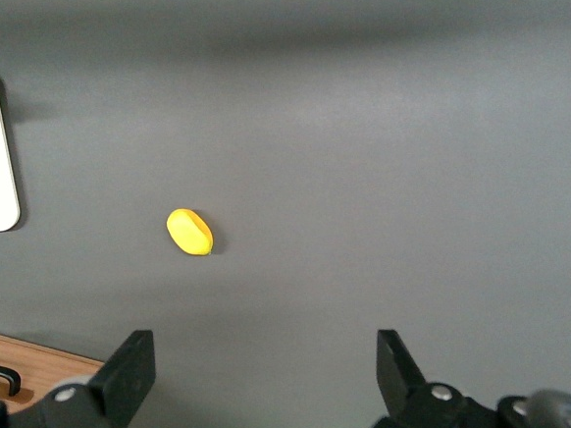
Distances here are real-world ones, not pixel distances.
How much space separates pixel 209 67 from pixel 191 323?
0.40 metres

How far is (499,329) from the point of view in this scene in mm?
635

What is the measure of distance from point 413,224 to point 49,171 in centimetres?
56.7

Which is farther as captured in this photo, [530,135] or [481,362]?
[481,362]

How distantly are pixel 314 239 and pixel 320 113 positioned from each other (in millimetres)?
192

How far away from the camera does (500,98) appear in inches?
22.08

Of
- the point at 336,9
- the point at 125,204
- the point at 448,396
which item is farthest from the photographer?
the point at 125,204

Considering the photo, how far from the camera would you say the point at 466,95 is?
1.841 ft

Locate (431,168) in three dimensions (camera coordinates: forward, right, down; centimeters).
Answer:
(58.2, 21.9, -6.9)

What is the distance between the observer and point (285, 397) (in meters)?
0.67

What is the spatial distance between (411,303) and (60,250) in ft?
1.86

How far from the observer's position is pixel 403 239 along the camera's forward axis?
60.6cm

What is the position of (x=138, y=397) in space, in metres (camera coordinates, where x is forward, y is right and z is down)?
(0.131, -0.048, 0.060)

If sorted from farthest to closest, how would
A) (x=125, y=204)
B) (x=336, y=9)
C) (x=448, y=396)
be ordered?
(x=125, y=204), (x=336, y=9), (x=448, y=396)

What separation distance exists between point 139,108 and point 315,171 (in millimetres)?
278

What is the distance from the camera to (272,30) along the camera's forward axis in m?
0.55

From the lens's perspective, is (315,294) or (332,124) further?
(315,294)

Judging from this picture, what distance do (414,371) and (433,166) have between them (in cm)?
51.6

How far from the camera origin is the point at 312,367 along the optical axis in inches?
25.74

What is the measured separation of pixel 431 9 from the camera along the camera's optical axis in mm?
542

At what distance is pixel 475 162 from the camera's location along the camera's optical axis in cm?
57.9

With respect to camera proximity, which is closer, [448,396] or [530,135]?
[448,396]

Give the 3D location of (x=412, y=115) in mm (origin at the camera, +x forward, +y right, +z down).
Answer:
(569, 187, -145)
